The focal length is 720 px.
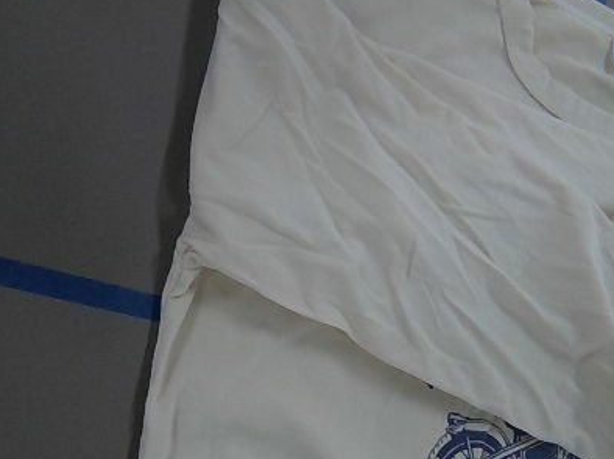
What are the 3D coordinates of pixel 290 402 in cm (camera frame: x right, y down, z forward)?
(-0.7, 7.0, 28.8)

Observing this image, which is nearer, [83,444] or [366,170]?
[83,444]

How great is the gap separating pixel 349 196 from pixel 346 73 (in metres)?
0.057

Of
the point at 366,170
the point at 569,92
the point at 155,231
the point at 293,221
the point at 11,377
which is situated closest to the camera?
the point at 11,377

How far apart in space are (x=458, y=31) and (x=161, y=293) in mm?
198

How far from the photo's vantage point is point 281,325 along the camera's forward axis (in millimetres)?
293

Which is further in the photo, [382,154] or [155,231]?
[382,154]

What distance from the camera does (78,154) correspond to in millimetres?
277

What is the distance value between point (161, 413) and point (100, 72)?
13.4cm

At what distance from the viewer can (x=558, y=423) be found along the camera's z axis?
335 mm

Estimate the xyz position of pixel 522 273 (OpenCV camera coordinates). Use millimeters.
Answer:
(102, 21, 344)

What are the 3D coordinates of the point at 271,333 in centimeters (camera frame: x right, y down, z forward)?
(-1.4, 4.2, 29.1)

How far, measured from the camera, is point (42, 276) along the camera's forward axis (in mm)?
262

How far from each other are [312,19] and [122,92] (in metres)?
0.090

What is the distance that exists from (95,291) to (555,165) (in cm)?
23.5

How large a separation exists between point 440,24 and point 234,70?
114 millimetres

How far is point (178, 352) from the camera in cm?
27.4

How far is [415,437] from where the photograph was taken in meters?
0.308

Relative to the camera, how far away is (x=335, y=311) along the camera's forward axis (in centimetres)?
29.5

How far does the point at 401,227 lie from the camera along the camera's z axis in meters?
0.325

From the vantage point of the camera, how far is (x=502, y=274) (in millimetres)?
338

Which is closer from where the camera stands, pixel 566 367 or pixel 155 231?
pixel 155 231

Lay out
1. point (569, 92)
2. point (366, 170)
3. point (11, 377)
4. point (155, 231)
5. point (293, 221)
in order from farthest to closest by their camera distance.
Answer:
point (569, 92), point (366, 170), point (293, 221), point (155, 231), point (11, 377)
